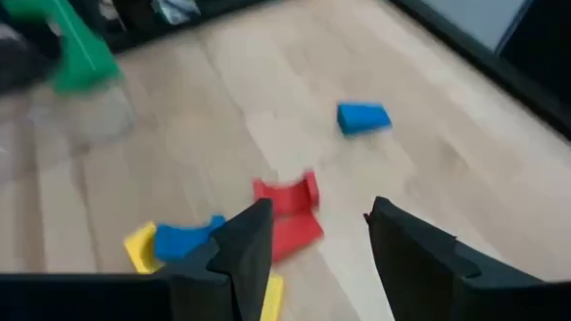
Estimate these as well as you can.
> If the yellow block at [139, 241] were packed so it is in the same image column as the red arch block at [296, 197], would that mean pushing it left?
No.
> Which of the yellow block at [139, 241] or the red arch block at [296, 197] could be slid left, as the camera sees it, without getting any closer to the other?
The yellow block.
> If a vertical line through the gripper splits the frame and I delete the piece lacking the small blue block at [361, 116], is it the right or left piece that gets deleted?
Left.
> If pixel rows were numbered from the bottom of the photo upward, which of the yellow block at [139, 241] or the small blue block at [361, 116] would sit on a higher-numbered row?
The small blue block.
